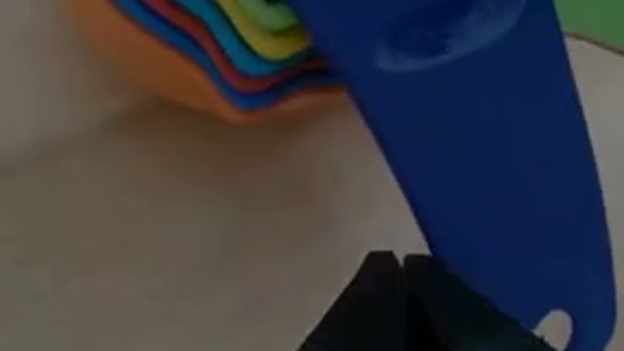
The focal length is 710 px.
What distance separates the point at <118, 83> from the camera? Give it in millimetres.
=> 161
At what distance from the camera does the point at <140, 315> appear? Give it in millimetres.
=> 159
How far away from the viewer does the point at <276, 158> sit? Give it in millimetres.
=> 170
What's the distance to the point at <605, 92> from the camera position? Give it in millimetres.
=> 199
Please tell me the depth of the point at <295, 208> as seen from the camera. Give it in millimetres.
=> 171
